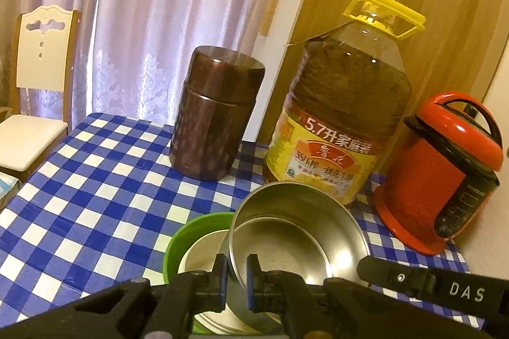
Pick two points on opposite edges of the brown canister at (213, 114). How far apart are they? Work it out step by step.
True size ≈ 10.7 cm
Edges: (178, 105), (247, 123)
Size in the image = √((247 - 178)² + (123 - 105)²) = 71 px
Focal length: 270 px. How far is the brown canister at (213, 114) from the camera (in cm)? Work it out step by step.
Depth = focal length × true size / size in the image = 270 × 10.7 / 71 = 40.7 cm
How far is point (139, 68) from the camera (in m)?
1.21
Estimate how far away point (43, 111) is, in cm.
129.2
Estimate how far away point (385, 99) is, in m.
0.29
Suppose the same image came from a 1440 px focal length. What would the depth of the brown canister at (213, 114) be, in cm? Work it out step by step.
Depth = focal length × true size / size in the image = 1440 × 10.7 / 71 = 217.0 cm
